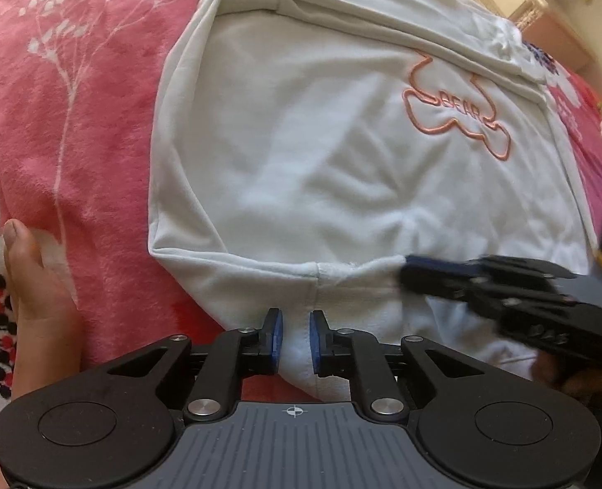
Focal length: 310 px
(1) what depth is the pink flowered blanket seen at [67, 117] at
Solution: 15.6 centimetres.
(2) Give me the depth of the white sweatshirt seen at [316, 158].
Solution: 19.1 centimetres.
(3) Report the point-to-point distance between pixel [241, 177] and the white sweatshirt seen at [316, 158].
Solution: 4.9 centimetres.
